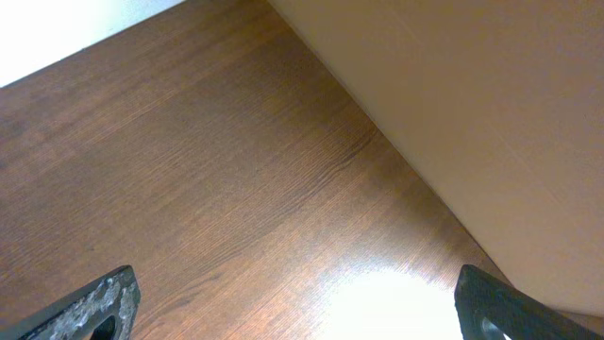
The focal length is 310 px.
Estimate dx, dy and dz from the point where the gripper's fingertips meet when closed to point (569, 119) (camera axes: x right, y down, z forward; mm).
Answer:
(277, -85, 216)

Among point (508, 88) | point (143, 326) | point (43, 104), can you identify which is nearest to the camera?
point (508, 88)

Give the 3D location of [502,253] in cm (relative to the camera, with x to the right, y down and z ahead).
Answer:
(33.9, 14.1, 50.6)

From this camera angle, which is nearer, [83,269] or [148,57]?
[83,269]

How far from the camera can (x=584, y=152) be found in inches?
12.52

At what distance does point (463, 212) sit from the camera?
20.50 inches

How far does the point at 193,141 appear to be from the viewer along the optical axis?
0.492m

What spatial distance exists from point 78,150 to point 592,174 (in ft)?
2.145

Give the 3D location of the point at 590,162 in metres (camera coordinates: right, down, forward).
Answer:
(0.306, -0.006, 0.319)

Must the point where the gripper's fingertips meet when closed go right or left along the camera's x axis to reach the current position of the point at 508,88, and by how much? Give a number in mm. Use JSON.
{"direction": "right", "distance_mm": 234}

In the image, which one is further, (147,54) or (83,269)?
(147,54)

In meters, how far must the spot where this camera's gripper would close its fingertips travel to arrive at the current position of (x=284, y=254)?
0.393

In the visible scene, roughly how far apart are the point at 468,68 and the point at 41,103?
59.8 cm

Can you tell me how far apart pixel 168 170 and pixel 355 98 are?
0.347 metres

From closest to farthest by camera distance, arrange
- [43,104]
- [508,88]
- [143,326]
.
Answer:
[508,88]
[143,326]
[43,104]

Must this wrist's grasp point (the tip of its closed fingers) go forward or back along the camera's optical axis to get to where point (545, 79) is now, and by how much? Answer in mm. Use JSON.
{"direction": "forward", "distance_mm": 212}

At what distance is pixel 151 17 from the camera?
53.2 centimetres

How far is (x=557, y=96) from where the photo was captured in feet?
1.008

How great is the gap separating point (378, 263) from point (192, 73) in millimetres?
447

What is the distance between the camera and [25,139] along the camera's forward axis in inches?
17.30

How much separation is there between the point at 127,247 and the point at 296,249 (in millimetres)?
244

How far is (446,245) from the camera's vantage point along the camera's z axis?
53.6cm

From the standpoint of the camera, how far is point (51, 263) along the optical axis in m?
0.407

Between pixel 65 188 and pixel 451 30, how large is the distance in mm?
550

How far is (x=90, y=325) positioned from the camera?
0.071 metres

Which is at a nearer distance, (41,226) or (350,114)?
(41,226)

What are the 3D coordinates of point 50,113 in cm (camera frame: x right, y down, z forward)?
(-37.4, -8.3, 45.6)
